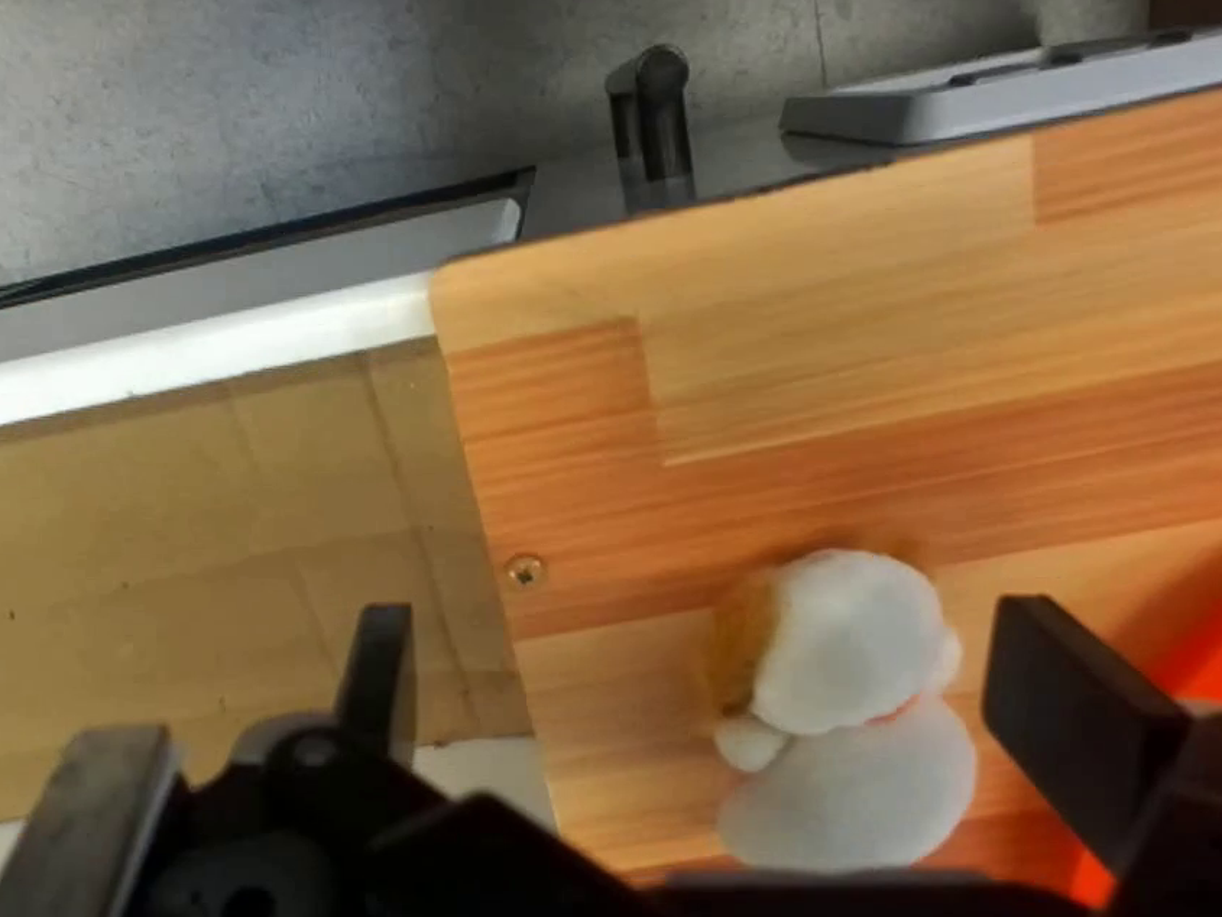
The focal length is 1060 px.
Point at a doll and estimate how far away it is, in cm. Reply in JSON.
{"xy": [858, 642], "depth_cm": 19.6}
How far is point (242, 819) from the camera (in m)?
0.106
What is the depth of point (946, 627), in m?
0.214
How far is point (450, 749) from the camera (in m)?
0.331
